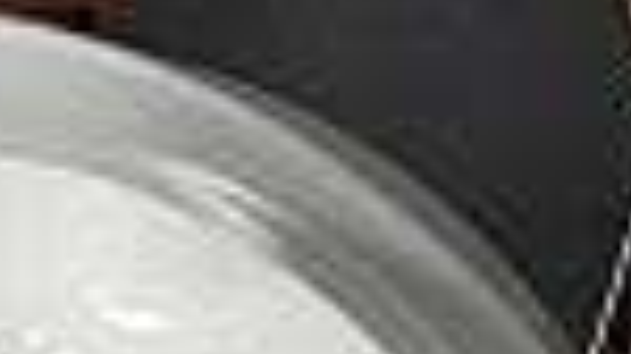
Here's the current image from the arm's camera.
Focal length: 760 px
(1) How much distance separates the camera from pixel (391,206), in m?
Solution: 0.113 m
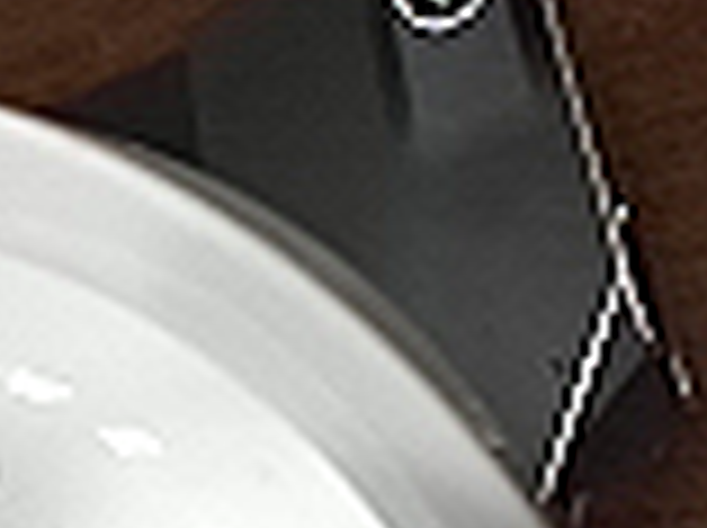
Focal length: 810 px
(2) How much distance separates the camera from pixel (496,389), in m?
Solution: 0.425 m
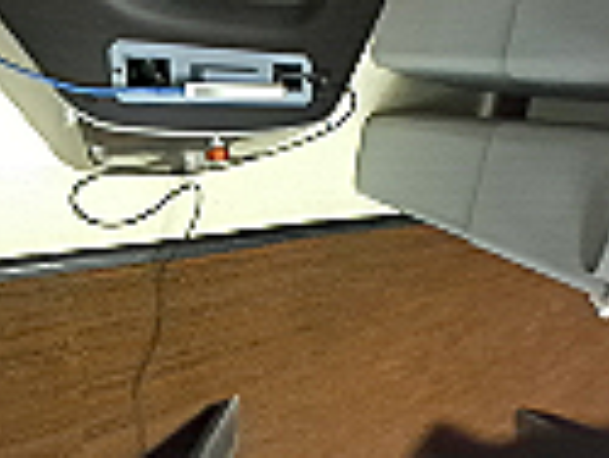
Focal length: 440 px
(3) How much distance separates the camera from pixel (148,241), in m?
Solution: 0.851 m
